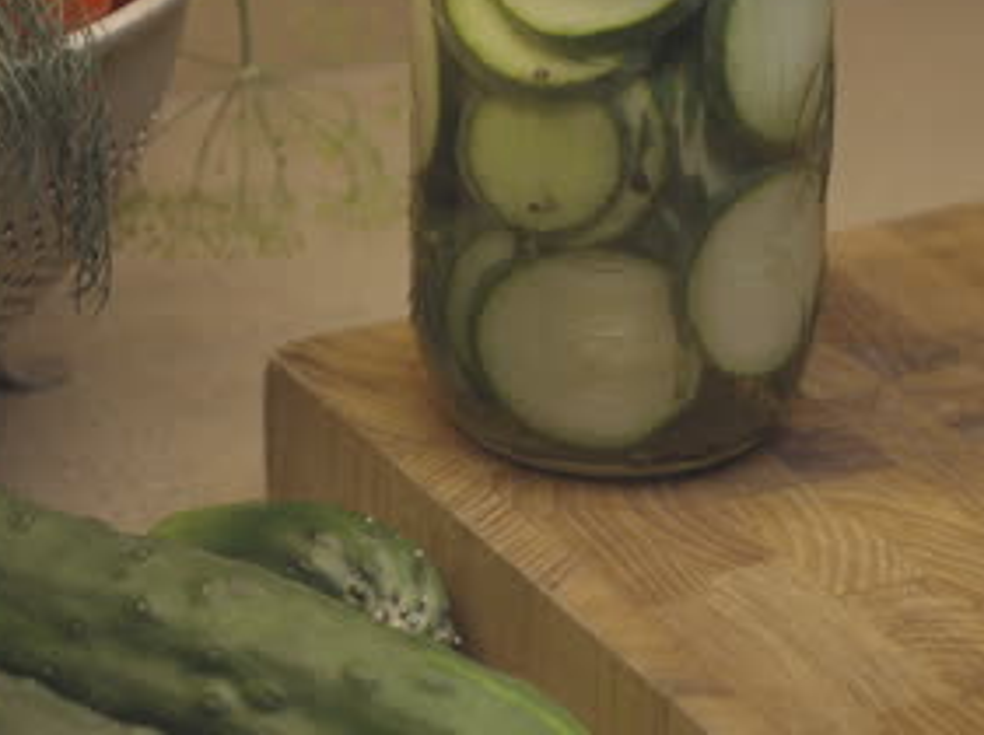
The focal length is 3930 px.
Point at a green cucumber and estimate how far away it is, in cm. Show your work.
Pixel: (327, 558)
Endpoints: (169, 516), (449, 600)
Apparent size = sqrt((449 - 169)^2 + (600 - 516)^2) = 292 px
Real size: about 5.8 cm
Distance from the camera = focal length * real size / apparent size = 3930 * 5.8 / 292 = 78.1 cm
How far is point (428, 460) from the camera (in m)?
0.819
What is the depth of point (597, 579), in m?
0.777
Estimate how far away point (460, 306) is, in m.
0.799
